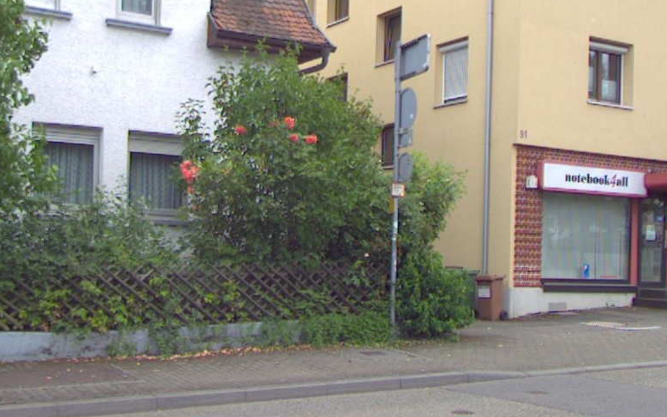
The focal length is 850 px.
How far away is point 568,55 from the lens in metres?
19.4

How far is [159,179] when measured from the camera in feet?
47.1

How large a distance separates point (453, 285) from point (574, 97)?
310 inches

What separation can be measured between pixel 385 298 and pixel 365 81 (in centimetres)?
1065

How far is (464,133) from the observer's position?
1949 cm

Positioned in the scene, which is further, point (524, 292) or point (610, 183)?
point (610, 183)

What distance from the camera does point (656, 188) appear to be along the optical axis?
2135cm

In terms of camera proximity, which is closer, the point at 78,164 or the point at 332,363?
the point at 332,363

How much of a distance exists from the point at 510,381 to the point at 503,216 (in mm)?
8874

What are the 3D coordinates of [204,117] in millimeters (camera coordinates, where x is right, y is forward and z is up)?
(-2202, 14351, 1486)

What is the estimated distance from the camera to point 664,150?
2111cm

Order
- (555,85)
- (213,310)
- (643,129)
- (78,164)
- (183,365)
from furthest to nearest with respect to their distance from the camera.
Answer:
(643,129)
(555,85)
(78,164)
(213,310)
(183,365)

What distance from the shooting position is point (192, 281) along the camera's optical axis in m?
11.1

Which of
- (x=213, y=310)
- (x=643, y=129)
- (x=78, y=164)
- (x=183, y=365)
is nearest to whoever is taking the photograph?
(x=183, y=365)

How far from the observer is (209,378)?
8906 millimetres

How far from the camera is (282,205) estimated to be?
12.2 metres

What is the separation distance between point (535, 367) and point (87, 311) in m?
5.67

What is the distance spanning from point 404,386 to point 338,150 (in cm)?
365

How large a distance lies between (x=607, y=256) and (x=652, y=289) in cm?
114

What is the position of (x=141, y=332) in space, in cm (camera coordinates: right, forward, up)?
(-242, 1050, -150)

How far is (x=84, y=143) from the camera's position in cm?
1359

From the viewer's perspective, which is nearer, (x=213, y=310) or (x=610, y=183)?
(x=213, y=310)

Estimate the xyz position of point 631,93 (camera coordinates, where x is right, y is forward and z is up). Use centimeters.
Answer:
(664, 2063, 250)
